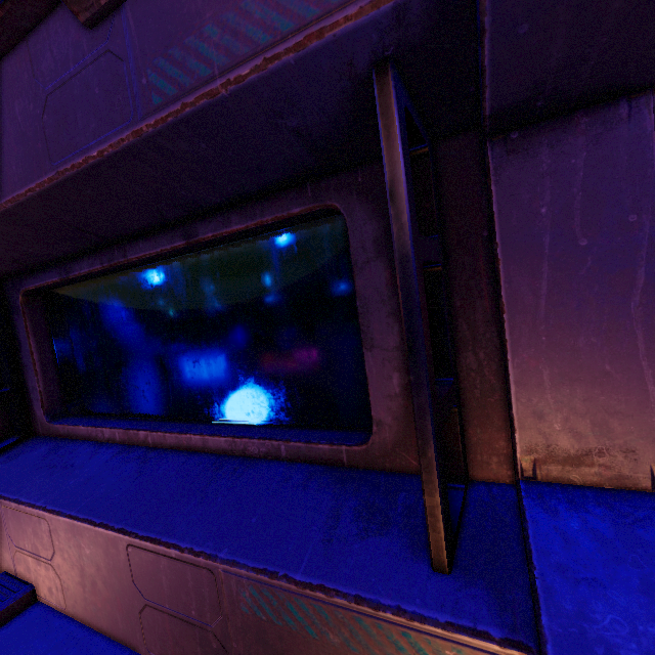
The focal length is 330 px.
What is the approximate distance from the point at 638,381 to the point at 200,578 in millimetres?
1785

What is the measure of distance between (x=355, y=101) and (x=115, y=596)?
2.52 meters

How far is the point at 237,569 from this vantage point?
128 cm

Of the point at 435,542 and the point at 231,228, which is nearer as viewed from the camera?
the point at 435,542

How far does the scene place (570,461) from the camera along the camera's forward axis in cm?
112

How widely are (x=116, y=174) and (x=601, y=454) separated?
85.2 inches

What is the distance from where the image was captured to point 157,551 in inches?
58.6

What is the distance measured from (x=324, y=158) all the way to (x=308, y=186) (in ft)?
0.61

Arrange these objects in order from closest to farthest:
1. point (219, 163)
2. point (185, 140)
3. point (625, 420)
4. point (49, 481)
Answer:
1. point (625, 420)
2. point (185, 140)
3. point (219, 163)
4. point (49, 481)

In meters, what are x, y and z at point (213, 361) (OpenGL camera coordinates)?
(-0.75, -0.23, -2.16)

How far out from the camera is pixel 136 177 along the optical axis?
1466 mm

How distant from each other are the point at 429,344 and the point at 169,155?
1.26 metres

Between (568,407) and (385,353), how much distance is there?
0.68 meters

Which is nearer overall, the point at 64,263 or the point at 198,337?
the point at 198,337

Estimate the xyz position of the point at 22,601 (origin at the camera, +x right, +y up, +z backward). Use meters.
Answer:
(-1.89, -1.70, -2.03)

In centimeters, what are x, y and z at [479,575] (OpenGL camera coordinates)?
(48, -79, -104)

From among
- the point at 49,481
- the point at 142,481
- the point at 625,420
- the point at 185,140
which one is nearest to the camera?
the point at 625,420

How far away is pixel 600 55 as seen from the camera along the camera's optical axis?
825 mm

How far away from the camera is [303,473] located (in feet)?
5.46

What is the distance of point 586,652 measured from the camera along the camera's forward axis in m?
0.74

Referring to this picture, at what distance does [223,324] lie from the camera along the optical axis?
6.82 feet

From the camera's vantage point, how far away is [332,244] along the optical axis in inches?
66.9

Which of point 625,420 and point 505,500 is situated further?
point 505,500
